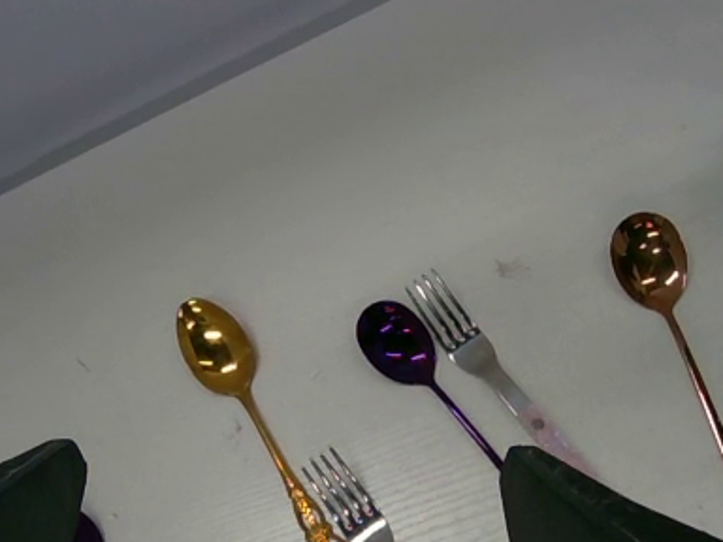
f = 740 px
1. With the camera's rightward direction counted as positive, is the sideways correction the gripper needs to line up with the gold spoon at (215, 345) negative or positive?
negative
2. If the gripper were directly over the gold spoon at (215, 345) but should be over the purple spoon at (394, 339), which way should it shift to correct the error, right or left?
right
